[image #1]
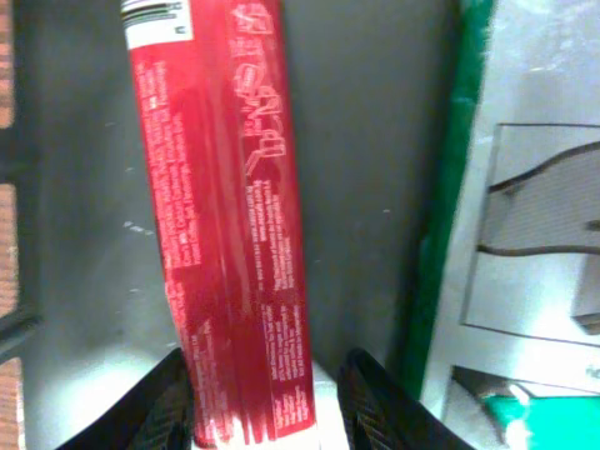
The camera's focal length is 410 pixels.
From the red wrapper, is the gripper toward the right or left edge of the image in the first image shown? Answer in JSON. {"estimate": "right"}
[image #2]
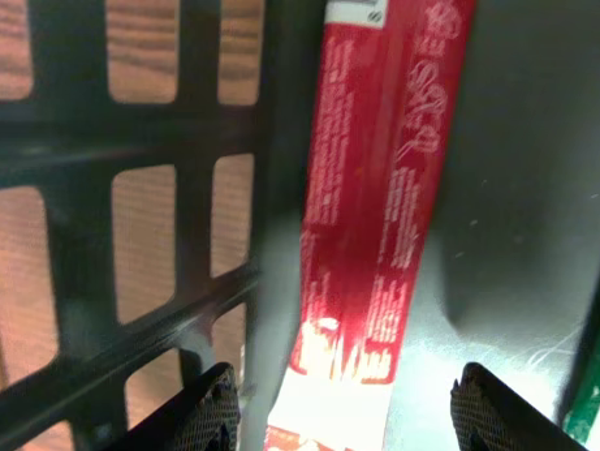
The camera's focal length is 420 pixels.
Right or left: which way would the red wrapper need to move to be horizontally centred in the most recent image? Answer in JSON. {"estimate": "left"}
